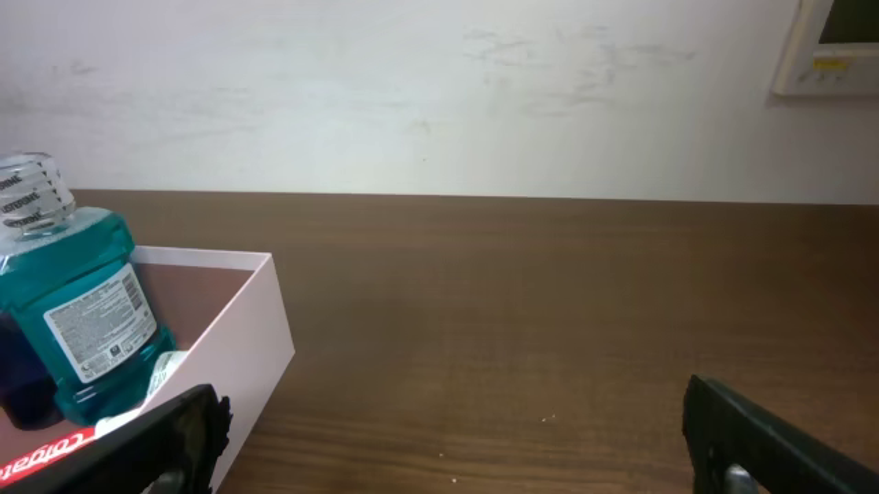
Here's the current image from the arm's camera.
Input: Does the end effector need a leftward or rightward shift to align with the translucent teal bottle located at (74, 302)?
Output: left
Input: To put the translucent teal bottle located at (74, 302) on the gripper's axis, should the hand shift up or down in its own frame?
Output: down
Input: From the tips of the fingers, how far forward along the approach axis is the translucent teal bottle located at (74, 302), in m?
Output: 0.150 metres
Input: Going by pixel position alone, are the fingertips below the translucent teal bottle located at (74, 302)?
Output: yes
